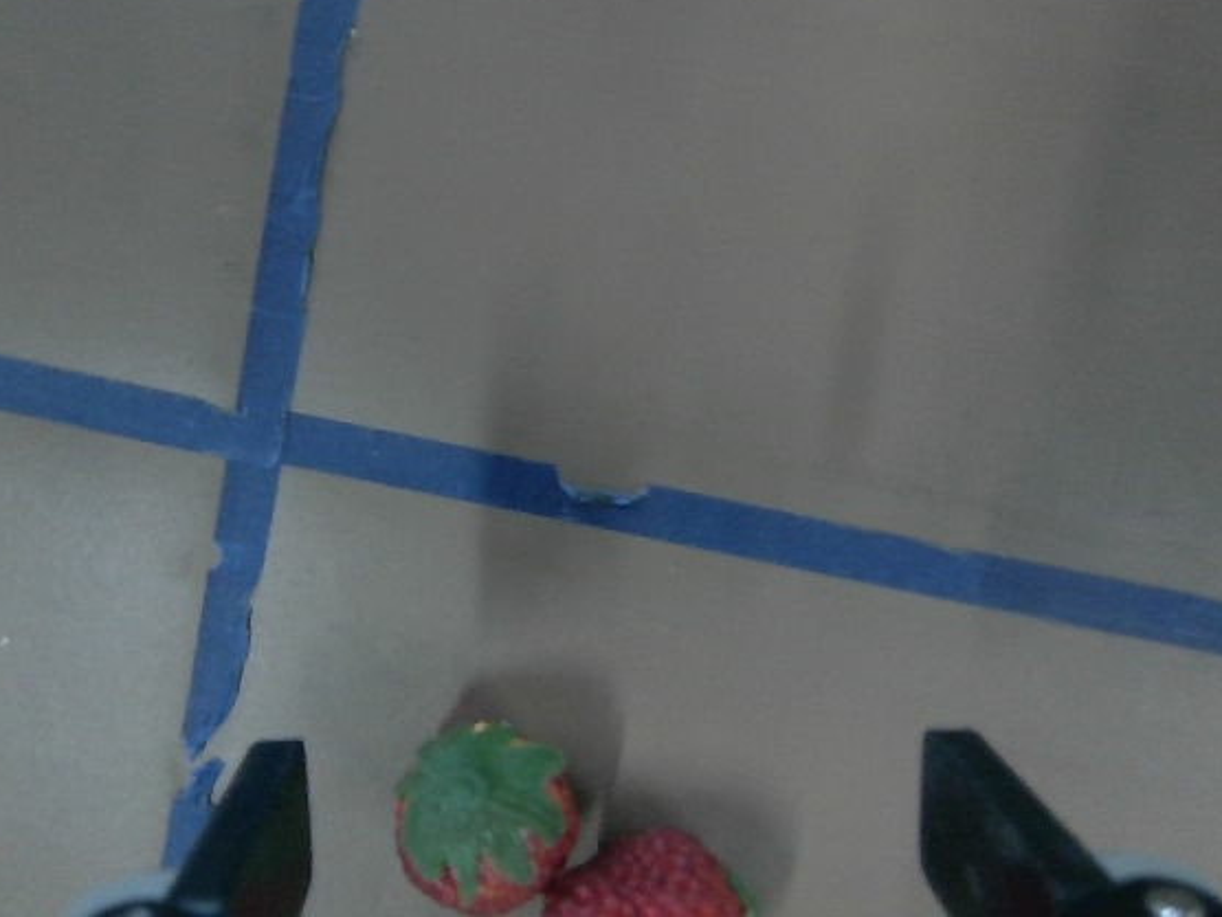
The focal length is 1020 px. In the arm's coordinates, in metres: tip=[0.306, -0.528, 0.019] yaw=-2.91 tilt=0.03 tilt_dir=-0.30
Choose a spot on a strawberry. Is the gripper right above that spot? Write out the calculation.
Strawberry: at (486, 805)
Going straight down, the gripper lands at: (602, 693)
Offset right in the picture ≈ -0.020 m
Offset up in the picture ≈ -0.010 m
Picture right, in the arm's axes = (cos(yaw), sin(yaw)) = (cos(-2.91), sin(-2.91)) = (-0.973, -0.230)
Picture up, in the arm's axes = (-sin(yaw), cos(yaw)) = (0.230, -0.973)
Move = offset right × picture right + offset up × picture up = -0.020 × (-0.973, -0.230) + (-0.010) × (0.230, -0.973) = (0.017, 0.014) m
Goal = tip + move = (0.306, -0.528) + (0.017, 0.014) = (0.323, -0.514) m
Length of the move = √(0.017² + 0.014²) = 0.022 m
Lined up (within 0.02 m)? 0.022 ≥ 0.02, so no
